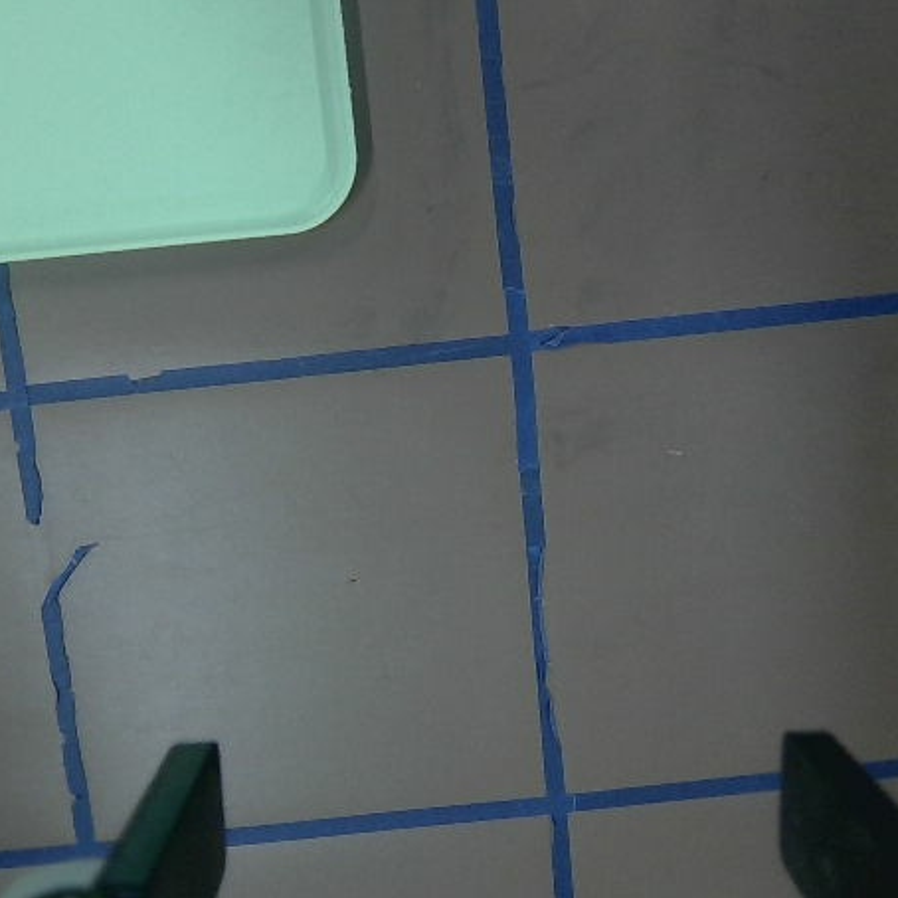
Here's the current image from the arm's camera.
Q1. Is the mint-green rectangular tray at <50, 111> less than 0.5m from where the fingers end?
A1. Yep

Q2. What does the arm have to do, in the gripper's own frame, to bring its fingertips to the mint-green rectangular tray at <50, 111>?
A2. Left: 0.188m, up: 0.176m and forward: 0.281m

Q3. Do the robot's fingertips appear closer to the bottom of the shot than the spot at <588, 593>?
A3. Yep

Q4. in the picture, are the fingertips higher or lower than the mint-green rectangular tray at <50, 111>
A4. Lower

